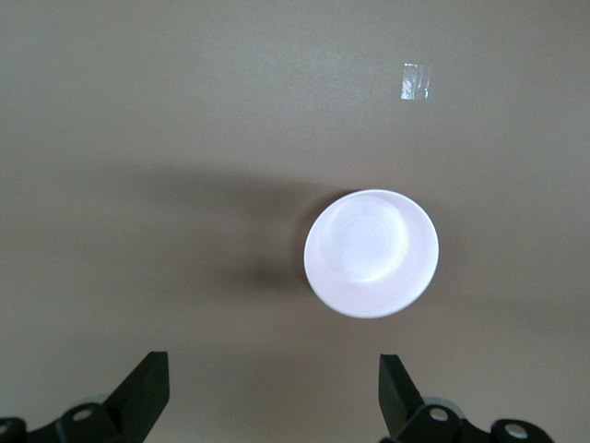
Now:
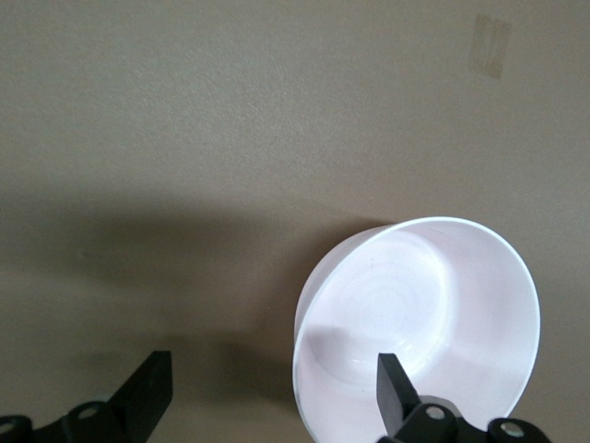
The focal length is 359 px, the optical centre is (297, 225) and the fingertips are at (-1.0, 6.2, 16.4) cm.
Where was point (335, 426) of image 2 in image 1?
[331, 292]
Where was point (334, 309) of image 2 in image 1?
[334, 237]
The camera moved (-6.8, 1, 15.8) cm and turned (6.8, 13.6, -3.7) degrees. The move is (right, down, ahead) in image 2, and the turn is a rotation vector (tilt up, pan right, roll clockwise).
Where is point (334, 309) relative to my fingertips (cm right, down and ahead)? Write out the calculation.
Same point in image 1: (334, 237)
Lens distortion: small
Without the rotation = (334, 237) rotated by (-6.8, -13.6, 3.7) degrees = (246, 280)
Shift in x = 246 - 334 = -88 px
Pixels from centre = 246 - 297 = -51 px
Depth = (focal length * move right - pixels from centre * move ahead) / shift = (359 * (-6.8) - (-51) * 15.8) / (-88) = (-2441.2 - (-805.8)) / (-88) = -1635.4 / (-88) = 18.6 cm
Right of the camera = (x - centre x) * depth / focal length = (334 - 297) * 18.6 / 359 = 1.9 cm
Down from the camera = (y - centre y) * depth / focal length = (309 - 225) * 18.6 / 359 = 4.4 cm
Offset = (right, down, depth) - fingertips = (1.9, 4.4, 18.6) - (-1.0, 6.2, 16.4) = (2.9, -1.8, 2.2) cm
Would the fingertips close on that exact spot? no
